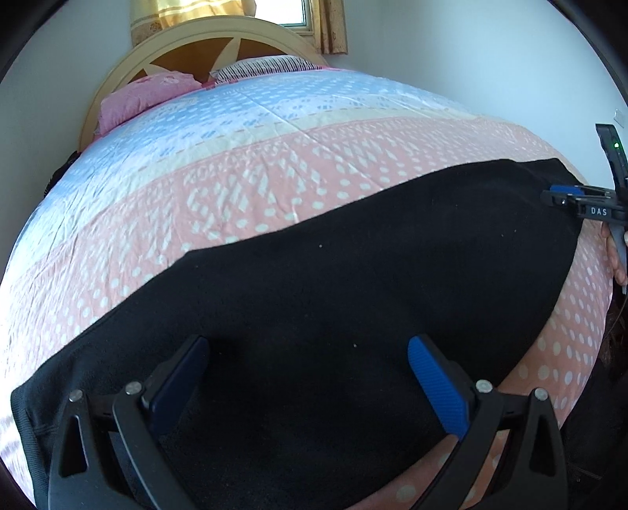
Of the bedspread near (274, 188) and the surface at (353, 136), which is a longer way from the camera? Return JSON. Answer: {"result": "surface at (353, 136)"}
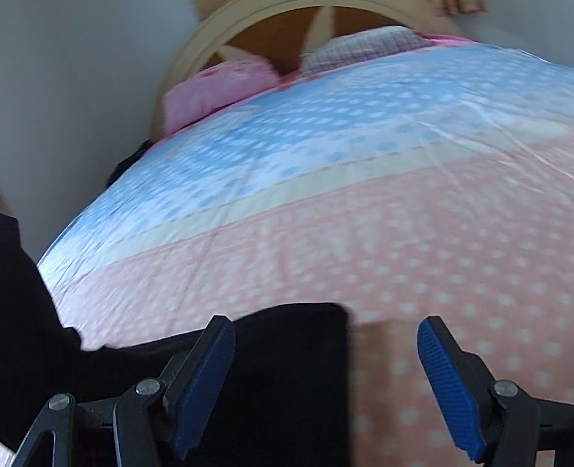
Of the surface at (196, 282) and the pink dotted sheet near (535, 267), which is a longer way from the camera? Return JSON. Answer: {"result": "surface at (196, 282)"}
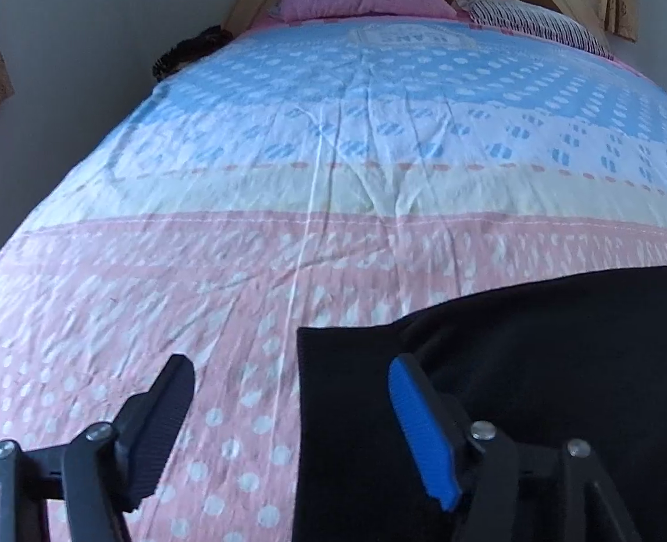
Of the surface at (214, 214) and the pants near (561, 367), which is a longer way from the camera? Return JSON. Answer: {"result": "surface at (214, 214)"}
